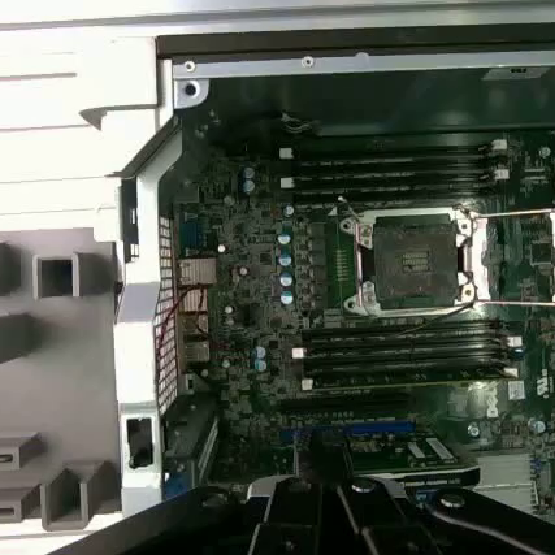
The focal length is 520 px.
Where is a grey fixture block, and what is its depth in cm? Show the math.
Position in the image: (7, 504)
Opposite edges: (2, 489), (5, 521)
Size in pixels = sqrt((5 - 2)**2 + (521 - 489)**2) = 32 px
True size ~ 2.1 cm
Distance = focal length * true size / size in pixels = 520 * 2.1 / 32 = 34.1 cm
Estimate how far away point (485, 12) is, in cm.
38.6
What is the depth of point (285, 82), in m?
0.227
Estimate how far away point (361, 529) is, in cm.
9.4
